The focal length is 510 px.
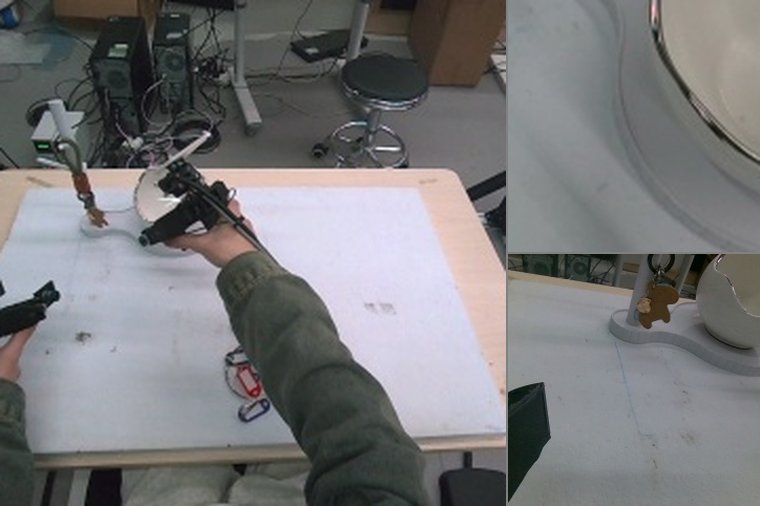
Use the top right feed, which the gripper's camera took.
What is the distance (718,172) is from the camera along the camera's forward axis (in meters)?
0.220

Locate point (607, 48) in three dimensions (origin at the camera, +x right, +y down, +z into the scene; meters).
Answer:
(-0.014, -0.039, 0.260)

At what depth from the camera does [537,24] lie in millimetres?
265

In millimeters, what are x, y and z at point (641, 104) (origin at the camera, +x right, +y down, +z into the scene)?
(2, -9, 232)

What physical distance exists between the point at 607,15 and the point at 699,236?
12.0cm

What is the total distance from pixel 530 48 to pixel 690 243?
4.87 inches

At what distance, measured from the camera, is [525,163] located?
23.4 cm

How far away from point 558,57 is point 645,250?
10.4 centimetres

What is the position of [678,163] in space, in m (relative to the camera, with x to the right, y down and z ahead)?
(0.018, 0.016, 0.221)

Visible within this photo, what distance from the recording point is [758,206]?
0.216 meters

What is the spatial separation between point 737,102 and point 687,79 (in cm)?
4.2

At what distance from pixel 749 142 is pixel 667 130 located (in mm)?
34

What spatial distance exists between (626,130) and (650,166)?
2.1 cm

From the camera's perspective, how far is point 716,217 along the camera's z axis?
0.214 meters

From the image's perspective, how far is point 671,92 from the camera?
0.180m

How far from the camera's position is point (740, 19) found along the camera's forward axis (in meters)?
0.239

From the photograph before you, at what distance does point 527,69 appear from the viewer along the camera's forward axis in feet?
0.834

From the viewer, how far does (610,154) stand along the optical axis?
23.7cm
